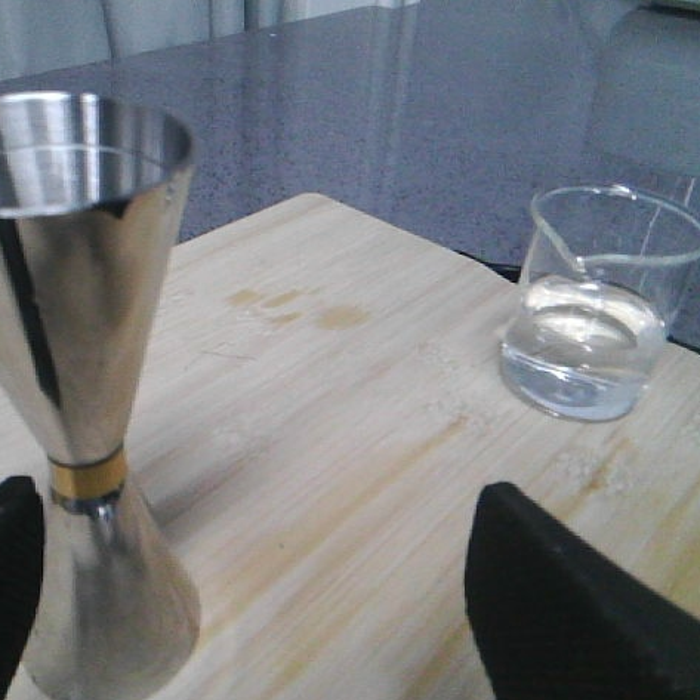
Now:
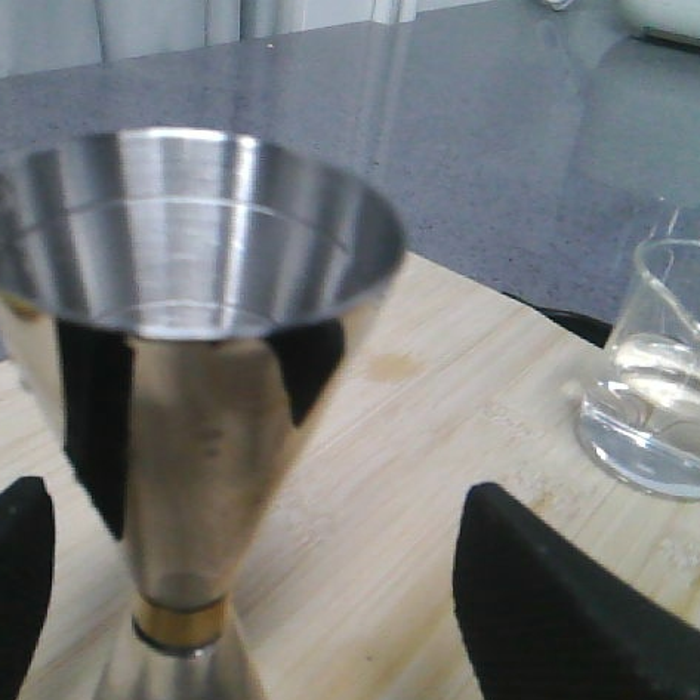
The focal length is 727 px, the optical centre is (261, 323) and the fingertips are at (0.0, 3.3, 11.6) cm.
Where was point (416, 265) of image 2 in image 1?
[379, 229]
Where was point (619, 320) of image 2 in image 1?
[524, 264]
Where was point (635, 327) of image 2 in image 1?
[545, 270]
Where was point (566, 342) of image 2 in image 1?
[507, 291]
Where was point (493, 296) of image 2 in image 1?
[445, 254]
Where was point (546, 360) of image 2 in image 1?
[486, 307]
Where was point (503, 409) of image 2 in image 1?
[436, 349]
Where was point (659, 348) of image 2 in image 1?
[565, 287]
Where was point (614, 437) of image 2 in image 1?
[532, 369]
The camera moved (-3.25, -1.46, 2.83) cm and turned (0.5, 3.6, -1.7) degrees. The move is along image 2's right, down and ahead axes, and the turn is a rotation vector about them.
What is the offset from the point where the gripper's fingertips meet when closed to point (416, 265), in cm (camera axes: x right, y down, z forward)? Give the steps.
Match in image 1: (379, 229)
Lens distortion: small
With the camera's turn undone = (379, 229) rotated by (-0.5, -3.6, 1.7) degrees = (335, 239)
Shift in x = 335 - 416 = -81 px
Pixels from centre = 335 - 261 = 74 px
Depth = (focal length * move right - pixels from centre * move ahead) / shift = (727 * (-3.25) - 74 * 2.83) / (-81) = (-2362.75 - 209.42) / (-81) = -2572.17 / (-81) = 31.8 cm
Right of the camera = (x - centre x) * depth / focal length = (416 - 261) * 31.8 / 727 = 6.8 cm
Down from the camera = (y - centre y) * depth / focal length = (265 - 323) * 31.8 / 727 = -2.5 cm
Offset = (right, down, depth) - fingertips = (6.8, -2.5, 31.8) - (0.0, 3.3, 11.6) = (6.8, -5.8, 20.2) cm
Between the fingers? no
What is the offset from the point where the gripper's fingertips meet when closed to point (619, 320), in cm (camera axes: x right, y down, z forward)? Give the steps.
Match in image 1: (524, 264)
Lens distortion: small
With the camera's turn undone = (524, 264) rotated by (-0.5, -3.6, 1.7) degrees = (475, 279)
Shift in x = 475 - 619 = -144 px
Pixels from centre = 475 - 261 = 214 px
Depth = (focal length * move right - pixels from centre * move ahead) / shift = (727 * (-3.25) - 214 * 2.83) / (-144) = (-2362.75 - 605.62) / (-144) = -2968.37 / (-144) = 20.6 cm
Right of the camera = (x - centre x) * depth / focal length = (619 - 261) * 20.6 / 727 = 10.1 cm
Down from the camera = (y - centre y) * depth / focal length = (320 - 323) * 20.6 / 727 = -0.1 cm
Offset = (right, down, depth) - fingertips = (10.1, -0.1, 20.6) - (0.0, 3.3, 11.6) = (10.1, -3.4, 9.0) cm
Between the fingers? no
